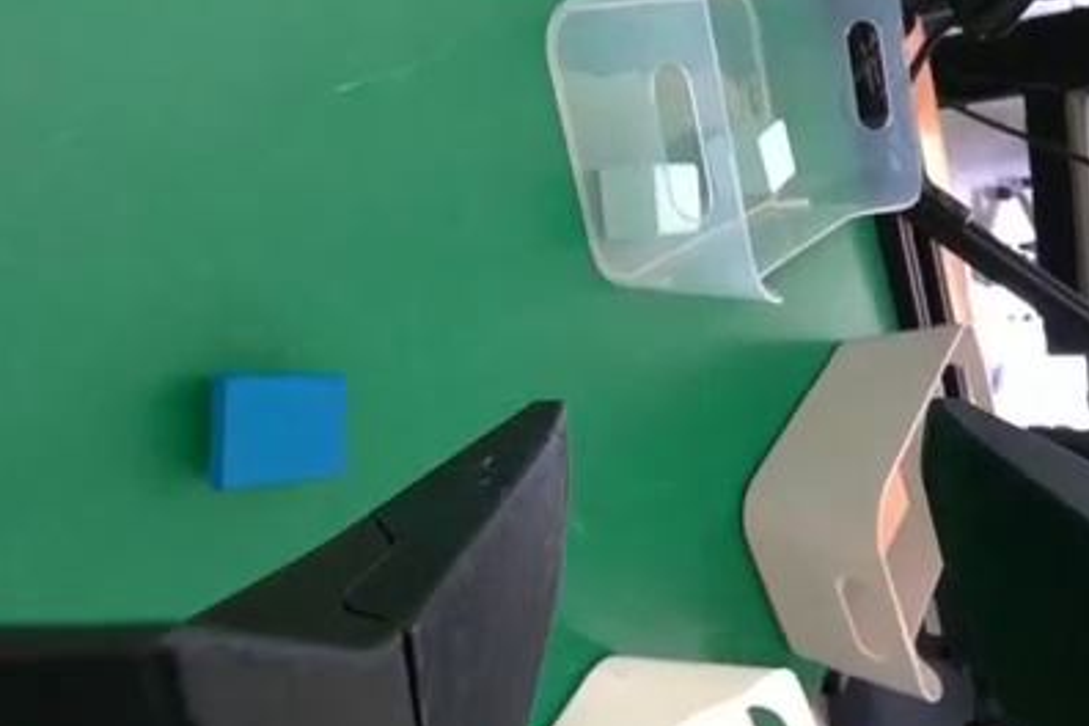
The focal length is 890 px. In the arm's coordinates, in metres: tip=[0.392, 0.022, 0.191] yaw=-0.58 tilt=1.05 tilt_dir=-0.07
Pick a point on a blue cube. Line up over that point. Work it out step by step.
Blue cube: at (281, 427)
Spot straight below the gripper: (54, 416)
Gap right in the image: about 0.045 m
Gap up in the image: about -0.004 m
Image right, in the arm's axes = (cos(yaw), sin(yaw)) = (cos(-0.58), sin(-0.58)) = (0.836, -0.548)
Image up, in the arm's axes = (-sin(yaw), cos(yaw)) = (0.548, 0.836)
Move = gap right * image right + gap up * image up = 0.045 * (0.836, -0.548) + (-0.004) * (0.548, 0.836) = (0.035, -0.028) m
Goal = tip + move = (0.392, 0.022) + (0.035, -0.028) = (0.427, -0.006) m
Length of the move = sqrt(0.035^2 + (-0.028)^2) = 0.045 m
Lined up before the move (within 0.02 m)? 0.045 >= 0.02, so no
